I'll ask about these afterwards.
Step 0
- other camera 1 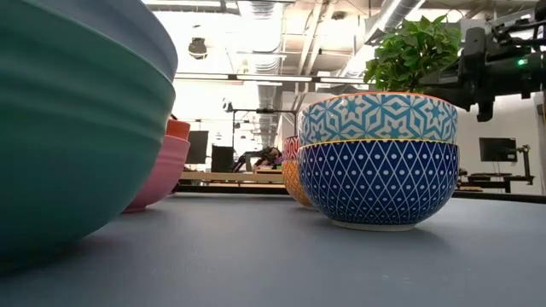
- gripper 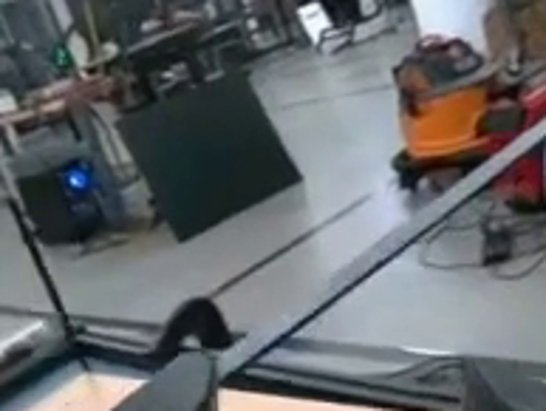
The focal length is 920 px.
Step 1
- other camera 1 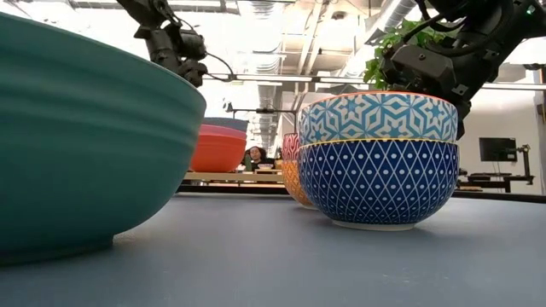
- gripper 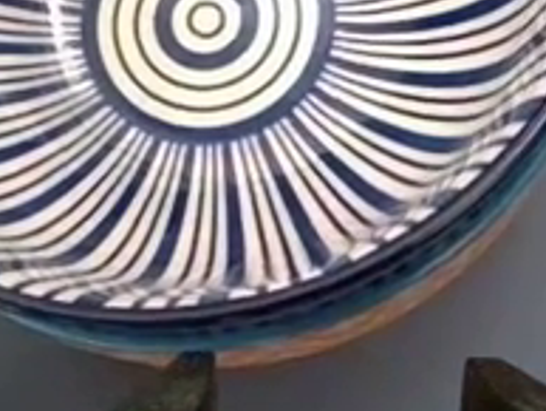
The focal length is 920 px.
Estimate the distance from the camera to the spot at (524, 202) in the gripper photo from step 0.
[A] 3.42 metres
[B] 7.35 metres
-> A
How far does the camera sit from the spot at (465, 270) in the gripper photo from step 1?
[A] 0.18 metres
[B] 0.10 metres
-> A
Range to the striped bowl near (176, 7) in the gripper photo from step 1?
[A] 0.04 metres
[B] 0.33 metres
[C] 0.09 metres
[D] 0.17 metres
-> D
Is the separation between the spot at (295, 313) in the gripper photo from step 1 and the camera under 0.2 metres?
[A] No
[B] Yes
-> B
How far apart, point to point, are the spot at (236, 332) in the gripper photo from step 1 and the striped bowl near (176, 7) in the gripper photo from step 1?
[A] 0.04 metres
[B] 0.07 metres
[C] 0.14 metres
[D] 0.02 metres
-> B
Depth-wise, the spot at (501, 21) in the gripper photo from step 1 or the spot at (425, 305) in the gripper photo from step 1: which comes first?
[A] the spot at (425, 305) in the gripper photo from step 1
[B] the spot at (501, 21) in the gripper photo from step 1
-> B
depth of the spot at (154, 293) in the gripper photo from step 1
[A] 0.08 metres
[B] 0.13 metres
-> B
